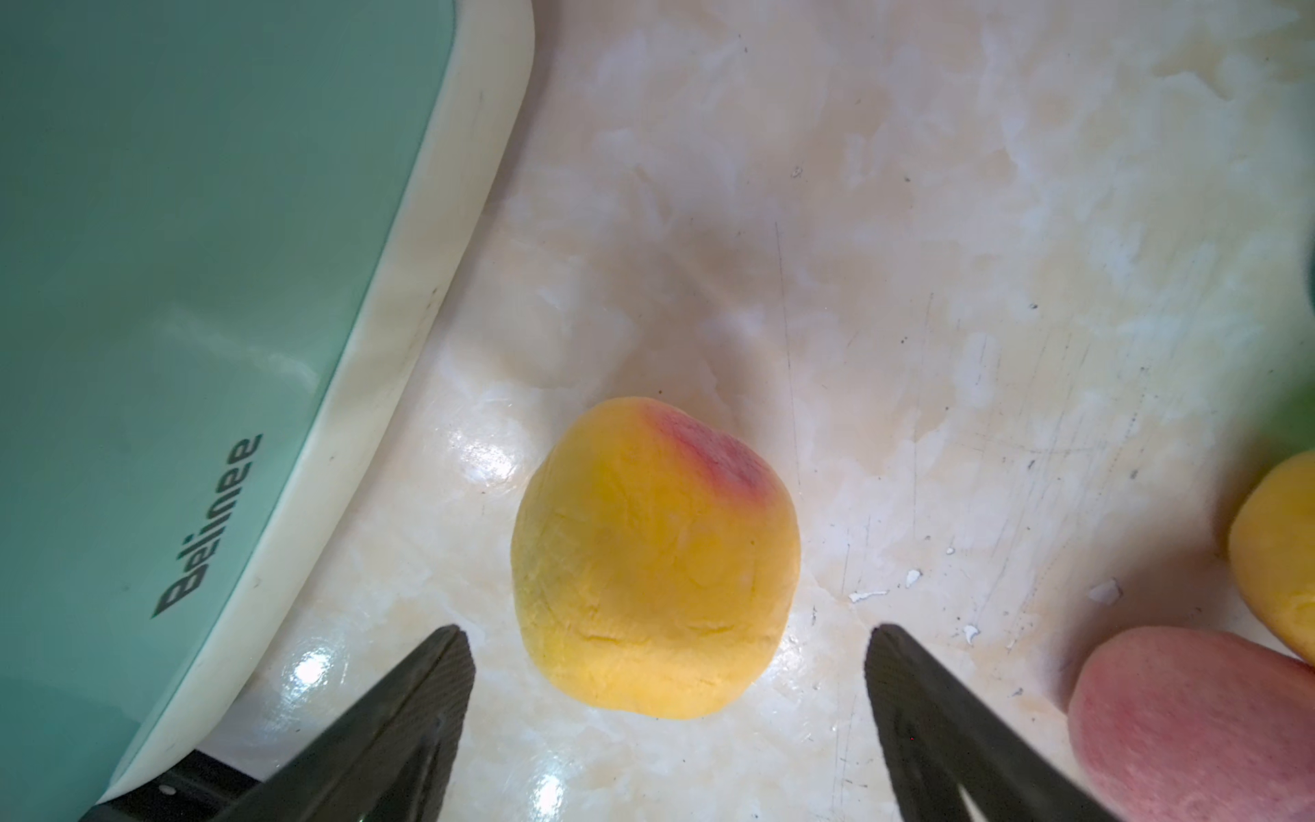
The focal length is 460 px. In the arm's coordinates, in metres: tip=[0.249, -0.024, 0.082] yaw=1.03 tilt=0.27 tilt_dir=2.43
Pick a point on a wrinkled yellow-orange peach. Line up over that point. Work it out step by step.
Wrinkled yellow-orange peach: pixel (655, 540)
Where the gripper would land: (662, 650)
Offset right in the picture ≈ -0.002 m
Offset up in the picture ≈ 0.021 m
Picture right, in the arm's axes = (cos(yaw), sin(yaw)) = (cos(1.03), sin(1.03)) = (0.515, 0.857)
Picture up, in the arm's axes = (-sin(yaw), cos(yaw)) = (-0.857, 0.515)
Move = offset right × picture right + offset up × picture up = -0.002 × (0.515, 0.857) + 0.021 × (-0.857, 0.515) = (-0.019, 0.009) m
Target = tip + move = (0.249, -0.024) + (-0.019, 0.009) = (0.230, -0.015) m
Distance to move = √((-0.019)² + 0.009²) = 0.021 m
Lined up already (within 0.02 m)? 0.021 ≥ 0.02, so no
